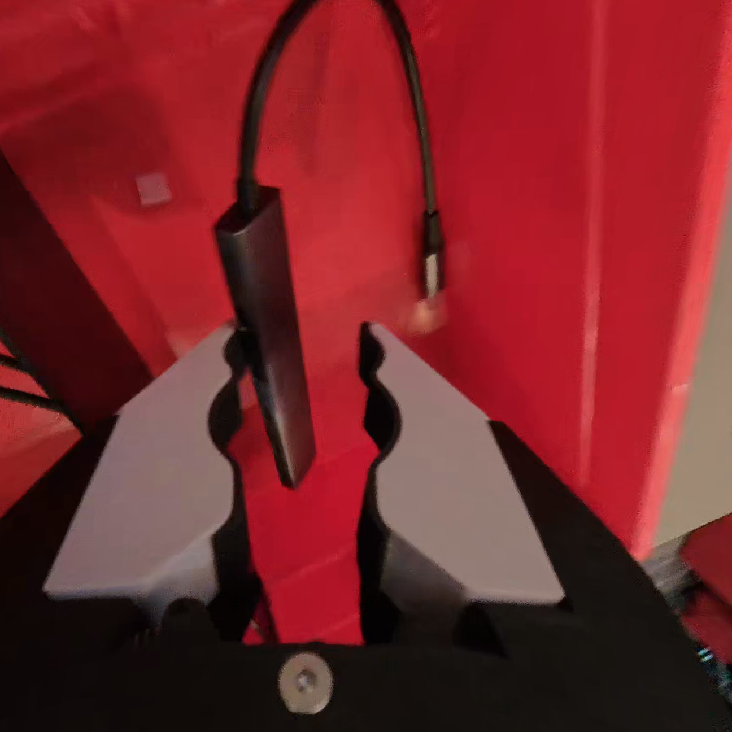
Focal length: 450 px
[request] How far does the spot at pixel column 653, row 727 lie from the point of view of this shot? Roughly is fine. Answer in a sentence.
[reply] The distance between the lens and the spot at pixel column 653, row 727 is 5 centimetres.
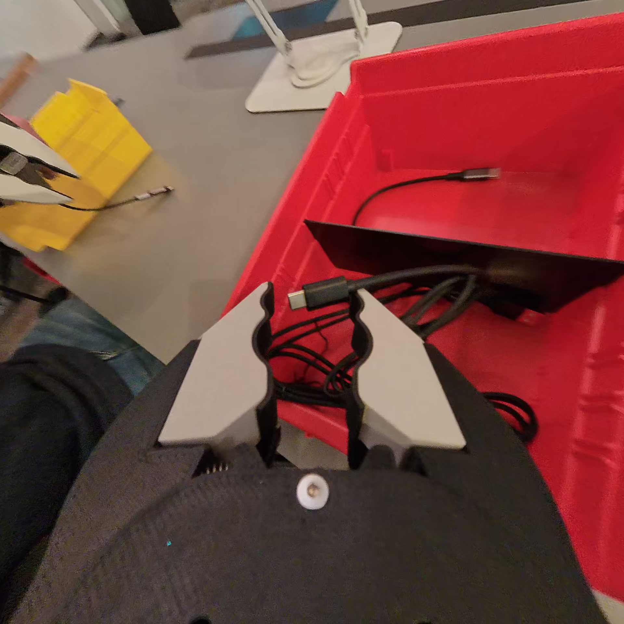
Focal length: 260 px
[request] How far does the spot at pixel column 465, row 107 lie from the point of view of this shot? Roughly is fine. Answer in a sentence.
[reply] The distance between the lens and the spot at pixel column 465, row 107 is 22 centimetres.
